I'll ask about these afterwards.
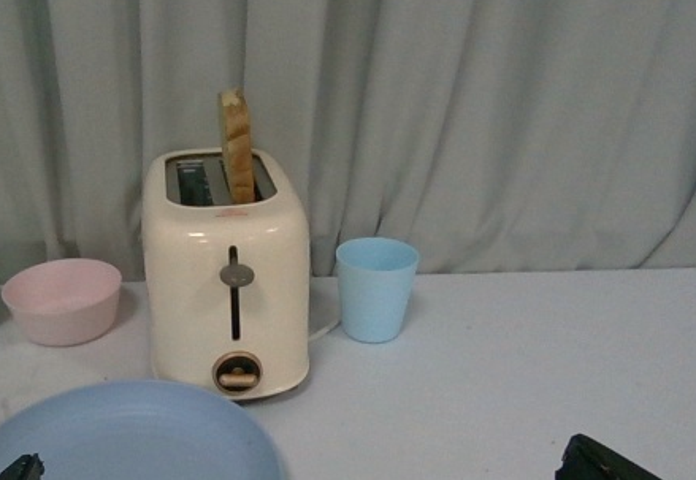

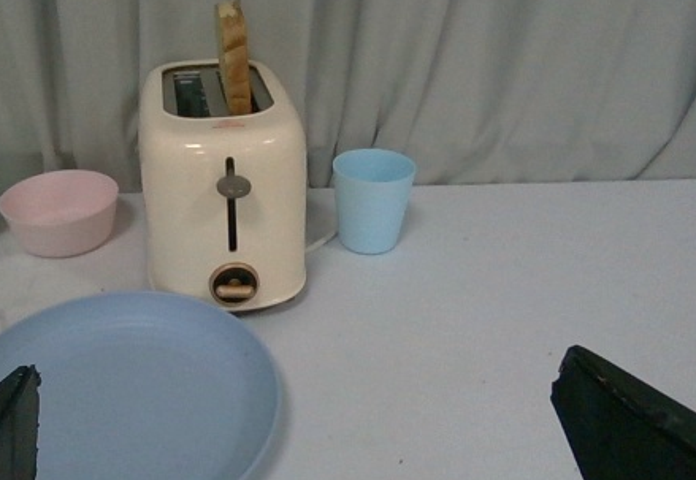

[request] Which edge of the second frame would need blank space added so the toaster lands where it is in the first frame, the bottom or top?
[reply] top
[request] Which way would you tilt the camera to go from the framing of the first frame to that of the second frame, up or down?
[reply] down
